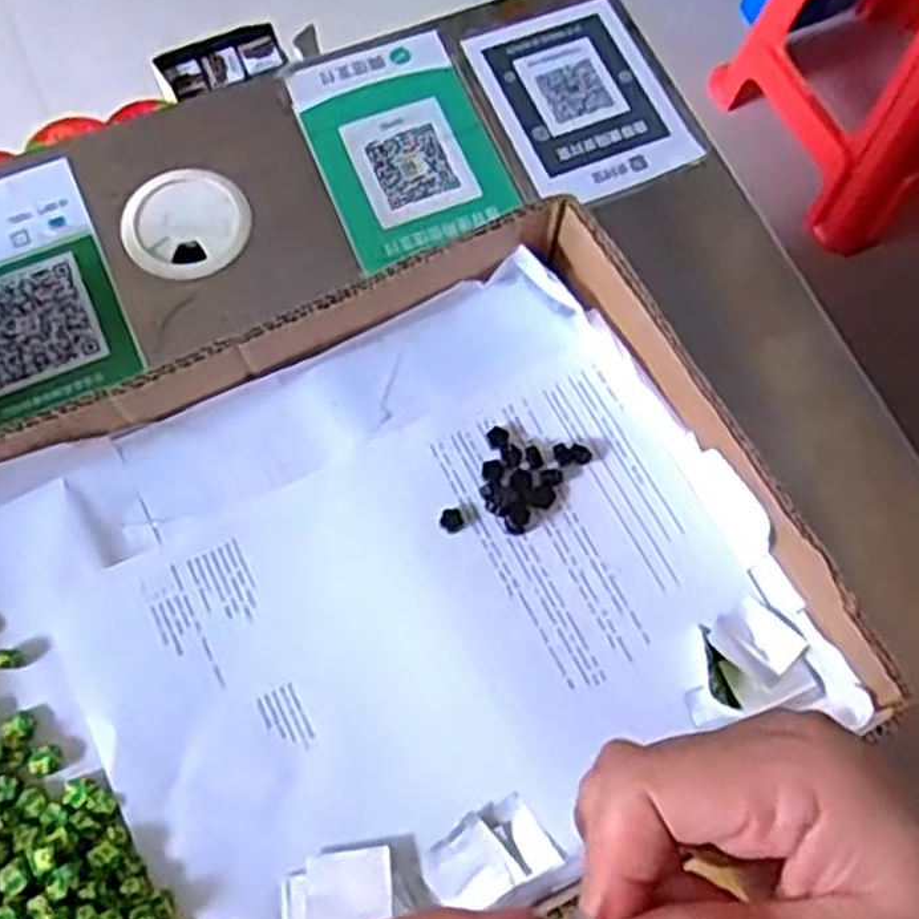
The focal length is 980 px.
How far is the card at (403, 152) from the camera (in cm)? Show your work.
Edge pixels: (362, 48), (445, 243)
True size ≈ 12.2 cm
Size in the image = √((445 − 362)² + (243 − 48)²) = 212 px
Distance from the camera = focal length × true size ÷ size in the image = 980 × 12.2 ÷ 212 = 56.4 cm
